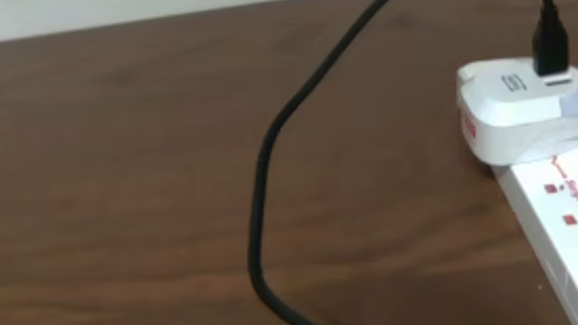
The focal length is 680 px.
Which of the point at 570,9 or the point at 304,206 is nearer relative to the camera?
the point at 304,206

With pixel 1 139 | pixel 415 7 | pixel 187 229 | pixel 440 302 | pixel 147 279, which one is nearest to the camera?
pixel 440 302

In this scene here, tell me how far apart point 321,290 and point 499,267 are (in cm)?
8.3

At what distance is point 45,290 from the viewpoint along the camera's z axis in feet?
1.164

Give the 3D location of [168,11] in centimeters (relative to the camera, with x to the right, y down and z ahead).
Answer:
(-10.8, -13.6, 60.4)

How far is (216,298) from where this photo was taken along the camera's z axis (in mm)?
329

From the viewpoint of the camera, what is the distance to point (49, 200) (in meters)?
0.415

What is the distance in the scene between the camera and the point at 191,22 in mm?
586

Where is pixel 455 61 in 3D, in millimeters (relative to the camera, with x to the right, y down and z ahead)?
(116, -70, 463)

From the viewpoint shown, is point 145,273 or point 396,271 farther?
point 145,273

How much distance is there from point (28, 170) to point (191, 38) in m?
0.180

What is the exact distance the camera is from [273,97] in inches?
18.26

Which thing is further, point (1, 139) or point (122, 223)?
point (1, 139)

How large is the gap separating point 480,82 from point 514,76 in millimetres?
17

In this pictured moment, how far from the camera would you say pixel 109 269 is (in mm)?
358

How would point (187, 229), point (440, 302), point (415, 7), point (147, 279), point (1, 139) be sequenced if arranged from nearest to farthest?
point (440, 302) → point (147, 279) → point (187, 229) → point (1, 139) → point (415, 7)

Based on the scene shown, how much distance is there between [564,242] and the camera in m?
0.285

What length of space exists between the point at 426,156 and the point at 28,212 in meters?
0.235

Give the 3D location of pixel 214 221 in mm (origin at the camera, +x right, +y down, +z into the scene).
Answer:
(-40, 31, 375)

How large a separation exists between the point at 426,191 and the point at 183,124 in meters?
0.175

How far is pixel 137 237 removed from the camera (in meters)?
0.375

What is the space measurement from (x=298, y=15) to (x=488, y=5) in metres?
0.155

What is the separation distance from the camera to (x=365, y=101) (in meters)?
0.443
